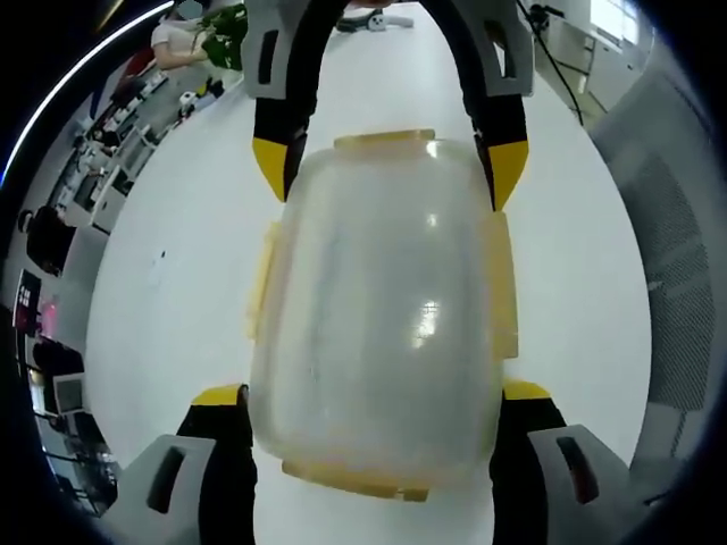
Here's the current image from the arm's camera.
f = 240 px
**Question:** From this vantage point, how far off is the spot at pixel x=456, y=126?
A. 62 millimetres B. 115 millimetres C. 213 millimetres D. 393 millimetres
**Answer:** C

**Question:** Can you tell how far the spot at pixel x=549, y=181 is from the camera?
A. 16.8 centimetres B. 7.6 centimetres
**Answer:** A

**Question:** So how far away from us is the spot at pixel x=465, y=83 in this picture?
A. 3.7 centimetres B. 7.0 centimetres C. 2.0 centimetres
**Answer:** B

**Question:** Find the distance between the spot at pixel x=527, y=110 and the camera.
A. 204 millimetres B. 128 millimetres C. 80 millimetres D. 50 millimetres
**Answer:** A

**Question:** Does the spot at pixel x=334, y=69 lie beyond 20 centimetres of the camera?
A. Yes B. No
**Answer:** A

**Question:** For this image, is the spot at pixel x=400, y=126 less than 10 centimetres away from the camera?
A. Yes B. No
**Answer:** B

